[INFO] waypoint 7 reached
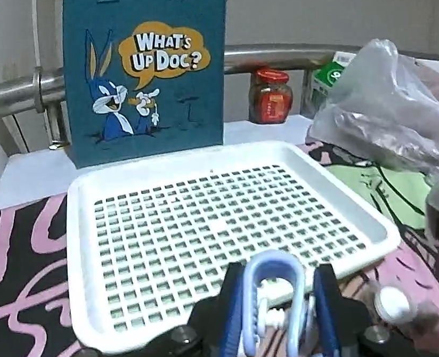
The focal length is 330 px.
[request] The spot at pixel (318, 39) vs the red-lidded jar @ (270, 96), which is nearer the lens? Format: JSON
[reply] {"result": "red-lidded jar @ (270, 96)"}
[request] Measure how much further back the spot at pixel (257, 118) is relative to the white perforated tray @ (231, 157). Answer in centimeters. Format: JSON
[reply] {"result_cm": 18.7}
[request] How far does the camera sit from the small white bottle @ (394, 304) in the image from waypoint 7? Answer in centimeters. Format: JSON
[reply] {"result_cm": 23.7}
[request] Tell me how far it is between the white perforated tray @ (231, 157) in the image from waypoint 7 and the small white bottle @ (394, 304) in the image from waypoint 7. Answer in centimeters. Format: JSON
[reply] {"result_cm": 29.7}
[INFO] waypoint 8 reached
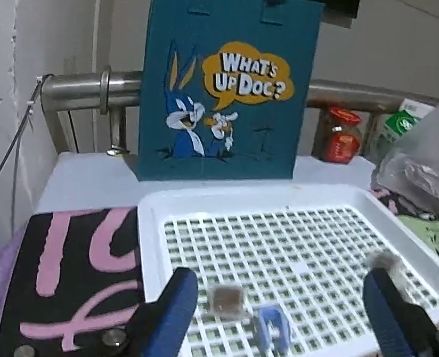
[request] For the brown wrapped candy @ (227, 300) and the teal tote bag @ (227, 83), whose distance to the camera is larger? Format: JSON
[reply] {"result": "teal tote bag"}
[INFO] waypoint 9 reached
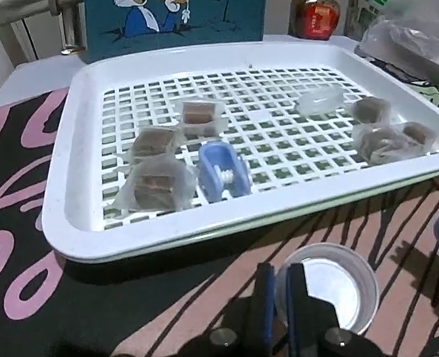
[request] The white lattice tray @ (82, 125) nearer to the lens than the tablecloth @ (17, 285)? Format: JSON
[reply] {"result": false}
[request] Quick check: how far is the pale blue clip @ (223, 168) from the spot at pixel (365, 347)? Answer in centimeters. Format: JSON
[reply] {"result_cm": 13.5}
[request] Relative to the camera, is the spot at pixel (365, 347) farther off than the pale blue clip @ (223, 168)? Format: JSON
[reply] {"result": false}
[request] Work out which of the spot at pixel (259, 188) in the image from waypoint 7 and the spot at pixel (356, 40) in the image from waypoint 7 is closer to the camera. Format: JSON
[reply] {"result": "spot at pixel (259, 188) in the image from waypoint 7"}
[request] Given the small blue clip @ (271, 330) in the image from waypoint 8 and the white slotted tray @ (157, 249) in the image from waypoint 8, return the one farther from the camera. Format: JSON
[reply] {"result": "white slotted tray"}
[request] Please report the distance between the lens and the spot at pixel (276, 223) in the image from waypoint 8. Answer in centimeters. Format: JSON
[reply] {"result_cm": 40.3}
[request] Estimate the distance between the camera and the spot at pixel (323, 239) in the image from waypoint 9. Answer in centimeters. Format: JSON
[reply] {"result_cm": 18.5}
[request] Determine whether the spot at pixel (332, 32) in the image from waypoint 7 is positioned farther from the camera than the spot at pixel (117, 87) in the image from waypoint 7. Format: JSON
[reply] {"result": true}
